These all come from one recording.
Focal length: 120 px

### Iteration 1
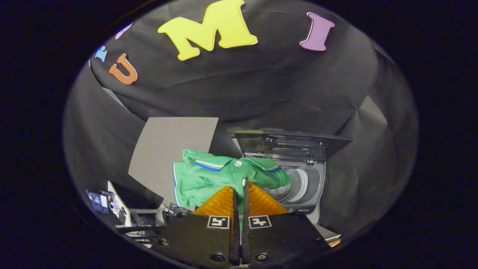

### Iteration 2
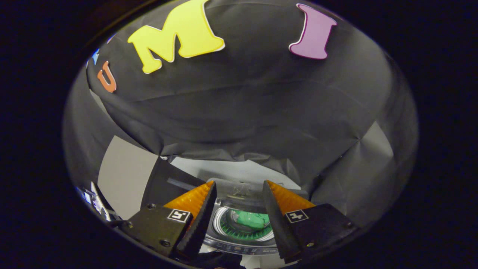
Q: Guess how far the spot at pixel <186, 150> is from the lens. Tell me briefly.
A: Estimated at 1.147 meters.
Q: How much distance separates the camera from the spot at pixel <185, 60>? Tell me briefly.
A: I'd estimate 0.284 meters.
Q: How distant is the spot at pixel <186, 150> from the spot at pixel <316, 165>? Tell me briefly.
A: Roughly 1.185 meters.
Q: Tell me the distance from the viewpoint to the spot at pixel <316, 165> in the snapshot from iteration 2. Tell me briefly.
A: I'd estimate 0.678 meters.
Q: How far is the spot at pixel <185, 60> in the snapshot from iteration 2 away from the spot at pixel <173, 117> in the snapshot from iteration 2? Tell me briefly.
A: Best guess: 0.476 meters.
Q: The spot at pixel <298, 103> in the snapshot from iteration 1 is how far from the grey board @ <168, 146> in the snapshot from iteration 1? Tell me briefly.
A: 0.821 meters
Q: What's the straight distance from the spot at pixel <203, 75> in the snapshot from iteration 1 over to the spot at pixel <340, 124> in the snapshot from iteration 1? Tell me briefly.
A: 0.907 meters or so.
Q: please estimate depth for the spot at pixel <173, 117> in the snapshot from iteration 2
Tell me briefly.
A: About 0.661 meters from the camera.
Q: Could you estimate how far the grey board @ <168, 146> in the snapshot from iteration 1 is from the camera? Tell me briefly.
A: Close to 0.329 meters.
